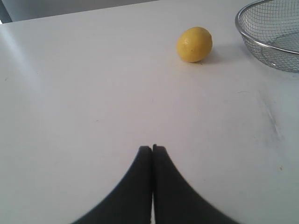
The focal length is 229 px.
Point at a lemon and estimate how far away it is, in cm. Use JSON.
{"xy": [195, 44], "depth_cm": 37.3}
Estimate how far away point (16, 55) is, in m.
0.497
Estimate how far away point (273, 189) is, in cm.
22.7
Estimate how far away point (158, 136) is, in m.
0.291
